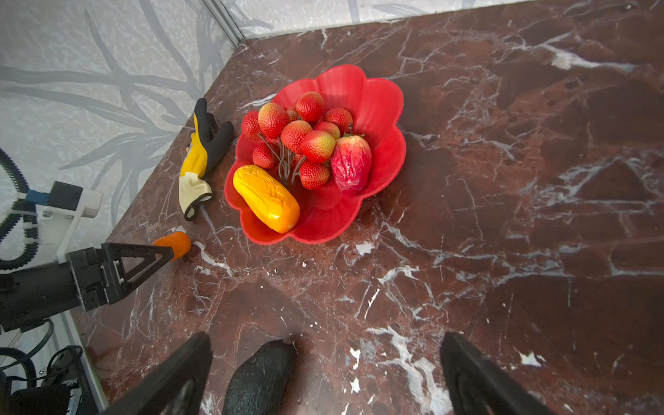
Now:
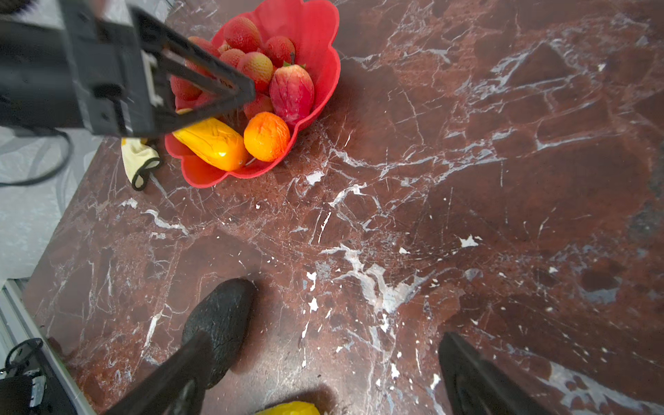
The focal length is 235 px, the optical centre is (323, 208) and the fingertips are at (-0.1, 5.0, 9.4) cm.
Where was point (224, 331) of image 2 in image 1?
[267, 400]
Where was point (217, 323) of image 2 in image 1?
[261, 390]
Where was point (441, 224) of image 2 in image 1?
[499, 331]
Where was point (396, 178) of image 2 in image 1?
[451, 269]
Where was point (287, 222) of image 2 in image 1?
[333, 289]
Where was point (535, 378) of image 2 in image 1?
out of view
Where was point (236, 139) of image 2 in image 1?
[291, 203]
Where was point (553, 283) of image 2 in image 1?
out of view
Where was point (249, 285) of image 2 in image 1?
[291, 349]
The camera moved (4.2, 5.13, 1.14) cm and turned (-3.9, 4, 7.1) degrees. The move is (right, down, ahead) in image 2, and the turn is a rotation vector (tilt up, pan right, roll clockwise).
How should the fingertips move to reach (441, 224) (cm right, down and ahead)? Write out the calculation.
Same point in image 1: (499, 331)
Lens distortion: small, but non-square pixels can throw off triangulation
Estimated depth ≈ 19.8 cm
Right of the camera ≈ 10.0 cm
Down from the camera ≈ 1.2 cm
Offset = (right, down, depth) - fingertips = (10.0, 1.2, 19.8) - (-0.1, 5.0, 9.4) = (10.1, -3.8, 10.4) cm
Is that point where the fingertips would close? no
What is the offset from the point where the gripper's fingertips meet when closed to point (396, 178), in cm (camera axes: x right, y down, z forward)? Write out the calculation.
Same point in image 1: (451, 269)
Lens distortion: small, but non-square pixels can throw off triangulation
Estimated depth ≈ 22.5 cm
Right of the camera ≈ 7.1 cm
Down from the camera ≈ -2.7 cm
Offset = (right, down, depth) - fingertips = (7.1, -2.7, 22.5) - (-0.1, 5.0, 9.4) = (7.2, -7.7, 13.1) cm
Is that point where the fingertips would close? no
